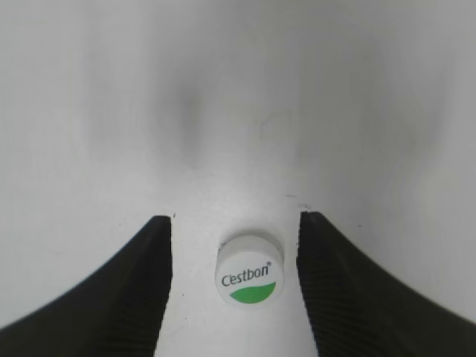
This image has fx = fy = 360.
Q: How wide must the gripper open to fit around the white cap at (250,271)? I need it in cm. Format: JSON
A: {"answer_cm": 2.9}
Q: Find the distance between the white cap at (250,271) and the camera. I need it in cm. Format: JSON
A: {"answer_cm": 15.4}
